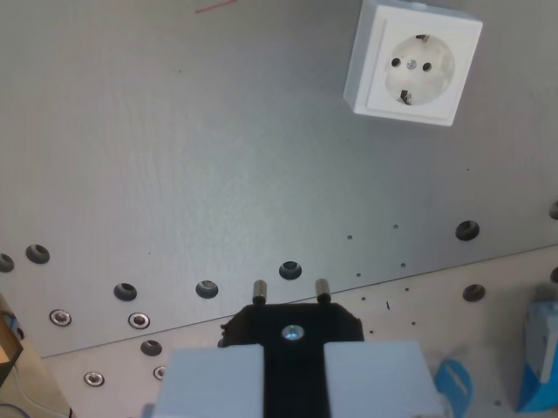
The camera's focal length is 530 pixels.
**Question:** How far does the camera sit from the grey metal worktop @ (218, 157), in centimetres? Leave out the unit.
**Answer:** 38.0

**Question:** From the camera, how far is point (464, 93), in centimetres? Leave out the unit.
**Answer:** 36.0

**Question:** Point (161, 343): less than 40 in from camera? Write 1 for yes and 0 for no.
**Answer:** 1

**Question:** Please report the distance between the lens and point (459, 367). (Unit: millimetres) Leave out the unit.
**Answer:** 458

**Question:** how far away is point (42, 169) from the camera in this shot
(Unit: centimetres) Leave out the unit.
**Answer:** 38.6

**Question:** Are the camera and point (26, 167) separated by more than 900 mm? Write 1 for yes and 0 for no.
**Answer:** 0

